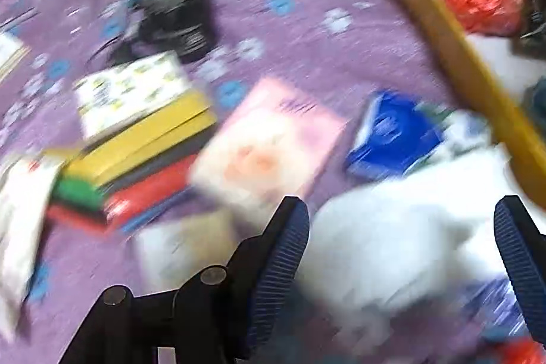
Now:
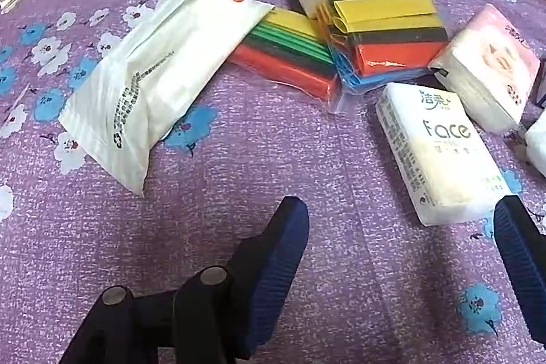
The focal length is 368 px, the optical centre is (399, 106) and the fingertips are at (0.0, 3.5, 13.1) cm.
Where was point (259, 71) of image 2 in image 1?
[72, 223]
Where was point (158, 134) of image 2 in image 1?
[20, 296]
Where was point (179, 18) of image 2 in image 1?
out of view
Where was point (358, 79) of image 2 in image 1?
[119, 229]
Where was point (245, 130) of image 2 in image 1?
[71, 281]
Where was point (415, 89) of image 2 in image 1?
[162, 229]
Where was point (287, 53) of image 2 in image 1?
[78, 206]
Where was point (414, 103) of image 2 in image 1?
[156, 250]
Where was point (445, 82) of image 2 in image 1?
[207, 202]
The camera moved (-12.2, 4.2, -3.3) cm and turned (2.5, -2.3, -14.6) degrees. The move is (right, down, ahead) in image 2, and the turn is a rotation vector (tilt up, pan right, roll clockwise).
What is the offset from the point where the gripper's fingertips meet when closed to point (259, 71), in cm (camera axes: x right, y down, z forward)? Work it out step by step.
In image 1: (72, 223)
Lens distortion: too large to triangulate
Estimated depth ~ 17.1 cm
Right of the camera ~ -6.9 cm
Down from the camera ~ -1.7 cm
From the fingertips = (right, down, depth) - fingertips = (-6.9, -1.7, 17.1) - (0.0, 3.5, 13.1) = (-6.9, -5.2, 4.0) cm
Between the fingers? no
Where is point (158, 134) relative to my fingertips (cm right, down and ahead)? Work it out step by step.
In image 1: (20, 296)
Lens distortion: too large to triangulate
Estimated depth ~ 13.1 cm
Right of the camera ~ -10.2 cm
Down from the camera ~ 1.2 cm
From the fingertips = (right, down, depth) - fingertips = (-10.2, 1.2, 13.1) - (0.0, 3.5, 13.1) = (-10.2, -2.3, 0.0) cm
Between the fingers? no
